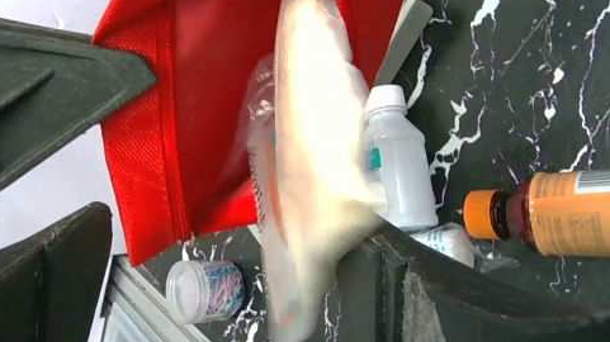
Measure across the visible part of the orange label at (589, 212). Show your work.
Real size: about 4.0 cm
Edges: (587, 173), (592, 255)
Size in the image = sqrt((592 - 587)^2 + (255 - 173)^2) = 82 px
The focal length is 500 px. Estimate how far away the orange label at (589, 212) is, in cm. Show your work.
Depth = focal length * real size / size in the image = 500 * 4.0 / 82 = 24.4 cm
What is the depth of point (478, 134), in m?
0.33
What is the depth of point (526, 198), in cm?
25.8
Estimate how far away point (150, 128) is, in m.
0.19
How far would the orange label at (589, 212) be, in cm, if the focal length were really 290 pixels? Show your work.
Depth = focal length * real size / size in the image = 290 * 4.0 / 82 = 14.1 cm
